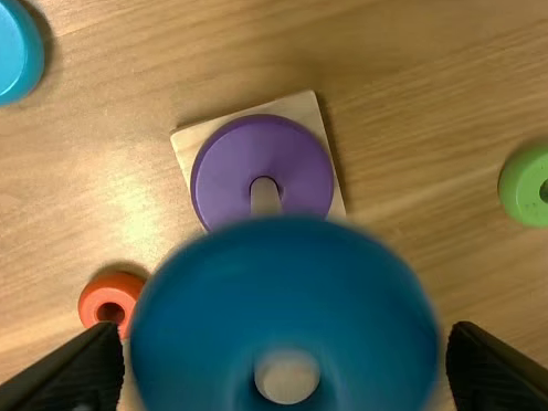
(1) is the camera less than 10 cm away from the point at (368, 130)
[A] Yes
[B] No
Solution: B
(2) Is the separation between the point at (148, 145) and the camera under 20 cm?
[A] No
[B] Yes
Solution: A
(3) what depth is the point at (429, 153) at
[A] 12.9 cm
[B] 27.1 cm
Solution: B
(4) Is the point at (352, 262) farther from the camera than the point at (312, 165)?
[A] No
[B] Yes
Solution: A
(5) Work out how far the point at (492, 76) is from the camera's viewpoint.
[A] 116.9 cm
[B] 55.1 cm
[C] 248.1 cm
[D] 26.0 cm
Solution: D
